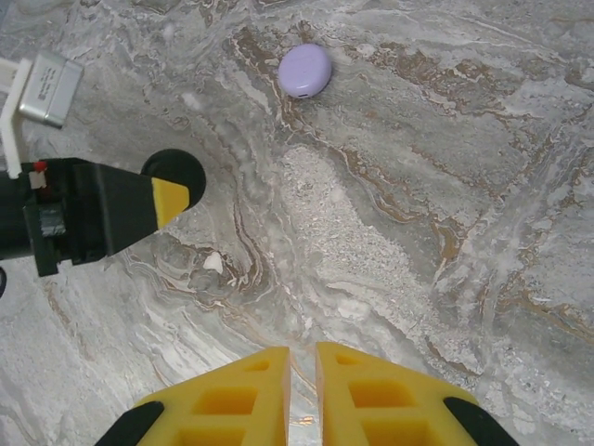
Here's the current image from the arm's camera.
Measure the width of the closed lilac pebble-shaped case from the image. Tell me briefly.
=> Somewhere near 5.0 cm.
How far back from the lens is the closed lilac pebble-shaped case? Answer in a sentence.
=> The camera is 31.8 cm from the closed lilac pebble-shaped case.
